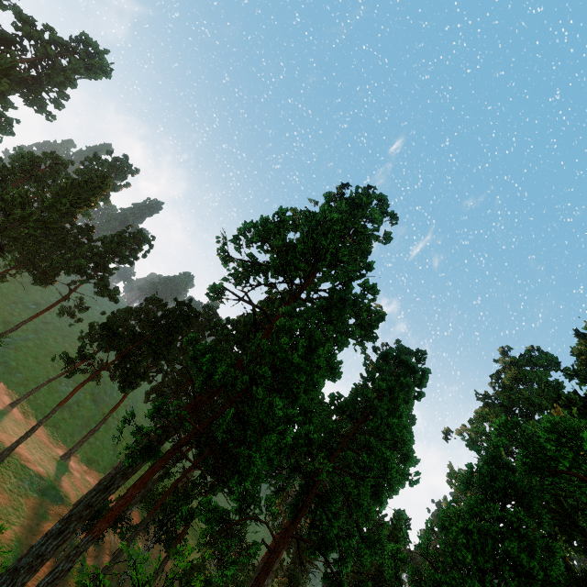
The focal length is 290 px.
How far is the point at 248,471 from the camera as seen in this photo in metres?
17.1

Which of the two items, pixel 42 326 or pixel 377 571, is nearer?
pixel 377 571

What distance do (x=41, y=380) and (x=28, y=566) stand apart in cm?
4243

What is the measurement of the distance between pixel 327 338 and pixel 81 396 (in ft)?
185

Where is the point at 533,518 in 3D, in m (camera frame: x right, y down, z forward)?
(12.10, 11.36, 14.80)

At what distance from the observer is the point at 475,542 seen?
13.9 metres

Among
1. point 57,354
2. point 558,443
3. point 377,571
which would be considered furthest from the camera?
point 57,354

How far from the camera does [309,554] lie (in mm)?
19969

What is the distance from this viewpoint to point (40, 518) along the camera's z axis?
27.4m

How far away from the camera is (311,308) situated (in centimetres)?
2595

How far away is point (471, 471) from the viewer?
53.2ft

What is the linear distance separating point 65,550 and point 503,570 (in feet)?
107

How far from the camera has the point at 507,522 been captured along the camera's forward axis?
13.7 m

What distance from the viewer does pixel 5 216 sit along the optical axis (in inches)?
1807

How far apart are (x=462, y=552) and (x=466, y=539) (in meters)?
2.36

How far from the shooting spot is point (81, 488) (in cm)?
3775

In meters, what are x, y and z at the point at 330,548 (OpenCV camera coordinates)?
(2.51, 17.17, 19.80)

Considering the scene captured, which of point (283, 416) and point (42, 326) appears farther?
point (42, 326)

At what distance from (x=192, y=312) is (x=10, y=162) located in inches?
1675

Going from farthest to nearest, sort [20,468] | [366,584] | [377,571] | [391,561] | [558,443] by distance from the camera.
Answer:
[377,571] > [20,468] > [366,584] > [391,561] > [558,443]

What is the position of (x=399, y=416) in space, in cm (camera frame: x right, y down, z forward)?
(793, 924, 2198)

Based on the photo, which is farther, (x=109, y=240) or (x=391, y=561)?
(x=109, y=240)

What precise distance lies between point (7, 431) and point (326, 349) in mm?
38769
